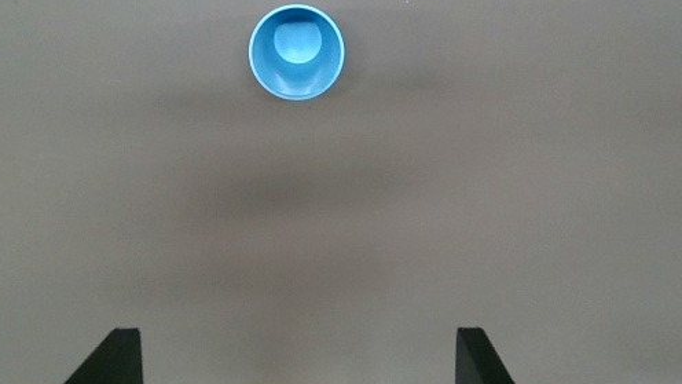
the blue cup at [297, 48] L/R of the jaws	left
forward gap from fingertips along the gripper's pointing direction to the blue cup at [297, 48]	14.8 inches
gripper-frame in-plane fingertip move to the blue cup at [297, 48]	left: 1.0 inches, up: 4.6 inches
